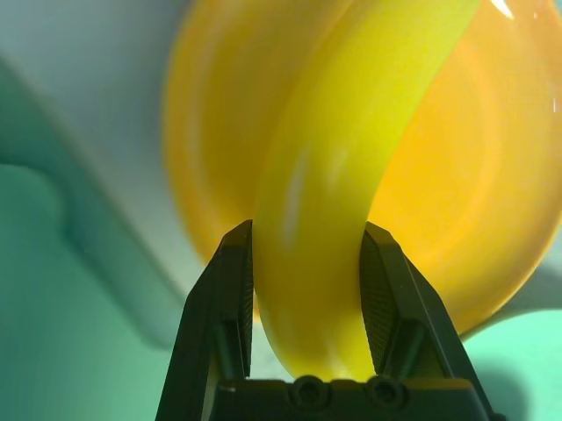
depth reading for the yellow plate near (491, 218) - 18.0 cm
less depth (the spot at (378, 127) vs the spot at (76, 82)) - the spot at (378, 127)
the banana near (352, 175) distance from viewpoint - 9.6 cm
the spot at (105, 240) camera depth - 15.2 cm
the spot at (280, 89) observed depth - 15.1 cm
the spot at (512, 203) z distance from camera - 17.9 cm
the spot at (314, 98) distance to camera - 9.4 cm
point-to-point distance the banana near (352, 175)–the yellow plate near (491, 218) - 12.5 cm
